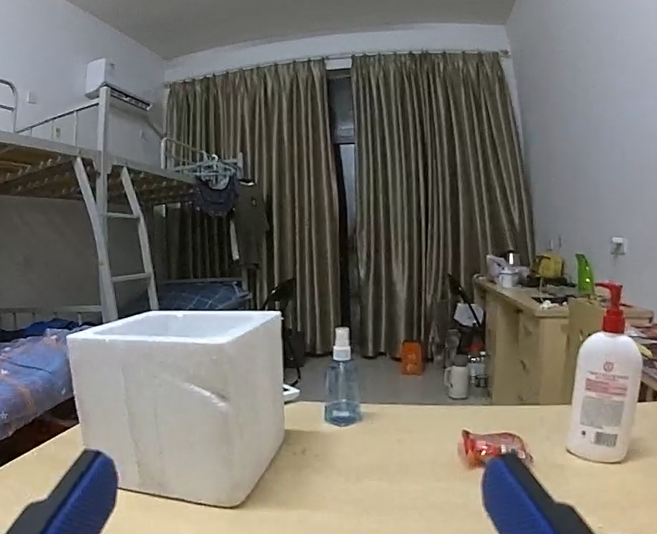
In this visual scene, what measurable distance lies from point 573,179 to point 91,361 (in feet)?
9.287

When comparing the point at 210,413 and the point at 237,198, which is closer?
the point at 210,413

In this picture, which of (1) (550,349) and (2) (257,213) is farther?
(2) (257,213)

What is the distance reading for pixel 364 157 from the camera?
3.733 meters

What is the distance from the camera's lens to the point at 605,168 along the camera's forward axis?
1.958 metres

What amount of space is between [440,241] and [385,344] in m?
1.006

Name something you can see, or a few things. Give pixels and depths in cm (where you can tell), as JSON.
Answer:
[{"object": "clear spray bottle", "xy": [342, 378]}, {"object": "white pump bottle", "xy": [606, 385], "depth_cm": 39.0}, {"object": "small red packet", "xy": [494, 446]}, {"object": "white foam box", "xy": [180, 406], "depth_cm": 34.9}]

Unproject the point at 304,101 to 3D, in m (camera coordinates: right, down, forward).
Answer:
(-0.196, -1.517, 3.843)

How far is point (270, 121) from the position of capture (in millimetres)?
3889

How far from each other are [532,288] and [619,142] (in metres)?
1.123

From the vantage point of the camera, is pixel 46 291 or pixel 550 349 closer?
pixel 550 349

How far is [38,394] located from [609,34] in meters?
2.892

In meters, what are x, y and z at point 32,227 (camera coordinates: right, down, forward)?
(-1.950, -0.326, 2.456)

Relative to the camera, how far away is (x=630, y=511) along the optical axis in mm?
291

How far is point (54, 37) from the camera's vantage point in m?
2.533

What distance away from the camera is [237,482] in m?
0.352

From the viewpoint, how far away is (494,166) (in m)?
3.562

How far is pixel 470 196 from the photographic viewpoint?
142.18 inches
